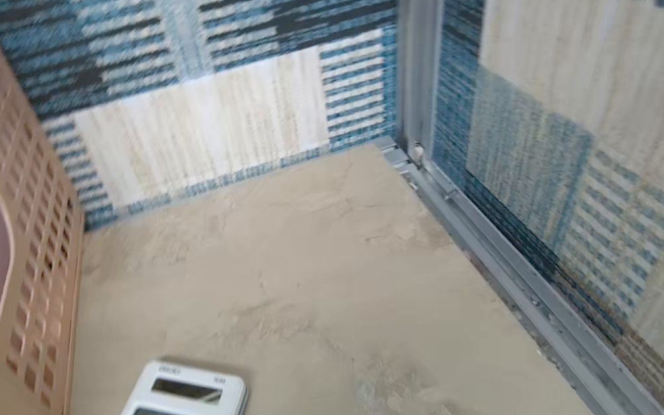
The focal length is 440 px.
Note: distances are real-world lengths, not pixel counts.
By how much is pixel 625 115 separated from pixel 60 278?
1.414 ft

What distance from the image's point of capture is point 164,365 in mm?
311

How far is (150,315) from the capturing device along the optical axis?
36.4 centimetres

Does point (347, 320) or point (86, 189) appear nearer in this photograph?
point (347, 320)

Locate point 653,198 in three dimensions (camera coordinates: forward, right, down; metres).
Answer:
(0.303, 0.198, -0.005)

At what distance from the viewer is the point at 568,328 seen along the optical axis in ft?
1.176

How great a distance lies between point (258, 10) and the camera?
42.9 centimetres

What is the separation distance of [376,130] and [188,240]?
0.864 ft

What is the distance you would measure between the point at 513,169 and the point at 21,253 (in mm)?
404

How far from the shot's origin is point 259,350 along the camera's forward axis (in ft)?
1.096

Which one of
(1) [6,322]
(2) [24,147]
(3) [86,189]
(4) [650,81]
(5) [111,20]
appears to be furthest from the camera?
(3) [86,189]

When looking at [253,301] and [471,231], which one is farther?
[471,231]

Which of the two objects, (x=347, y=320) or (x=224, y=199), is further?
(x=224, y=199)

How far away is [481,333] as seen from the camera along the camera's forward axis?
1.138ft

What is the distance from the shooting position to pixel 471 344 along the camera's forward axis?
339 millimetres

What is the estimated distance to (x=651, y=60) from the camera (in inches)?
11.00

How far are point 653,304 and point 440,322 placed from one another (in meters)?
0.136

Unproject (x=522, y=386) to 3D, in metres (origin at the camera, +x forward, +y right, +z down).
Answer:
(0.315, 0.125, 0.112)

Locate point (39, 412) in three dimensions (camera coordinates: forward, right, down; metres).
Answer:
(0.265, -0.188, 0.122)

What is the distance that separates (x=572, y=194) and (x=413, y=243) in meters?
0.128

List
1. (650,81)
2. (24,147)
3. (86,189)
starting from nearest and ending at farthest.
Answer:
1. (650,81)
2. (24,147)
3. (86,189)

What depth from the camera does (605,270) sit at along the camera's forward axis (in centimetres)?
35.3

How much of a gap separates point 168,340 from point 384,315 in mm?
173
